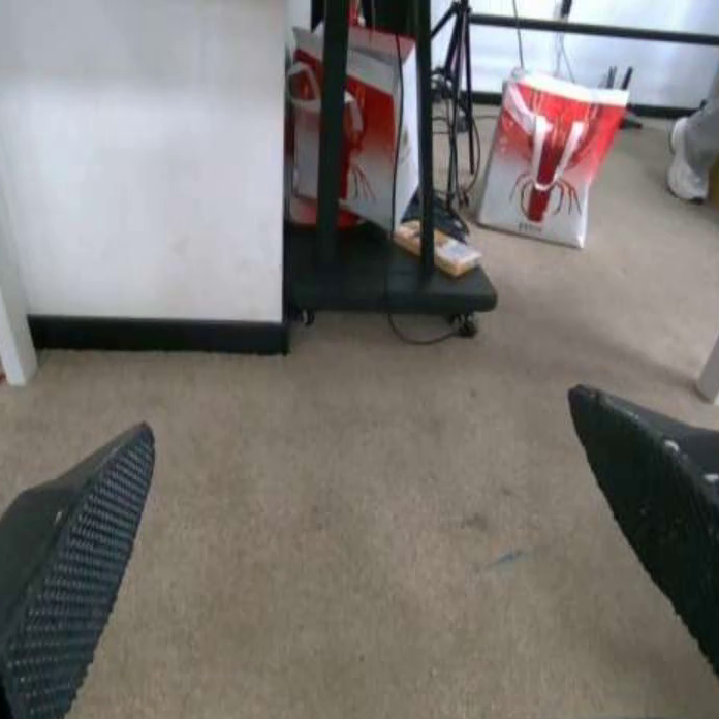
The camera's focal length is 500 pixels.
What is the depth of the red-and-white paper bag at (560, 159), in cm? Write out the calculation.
Actual size ≈ 26.7 cm
Opposite edges: (492, 145), (598, 168)
Apparent size = sqrt((598 - 492)^2 + (168 - 145)^2) = 108 px
Distance = focal length * actual size / apparent size = 500 * 26.7 / 108 = 123.6 cm
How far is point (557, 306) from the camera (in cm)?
113.7
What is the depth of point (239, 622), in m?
0.551
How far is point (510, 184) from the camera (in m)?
1.355
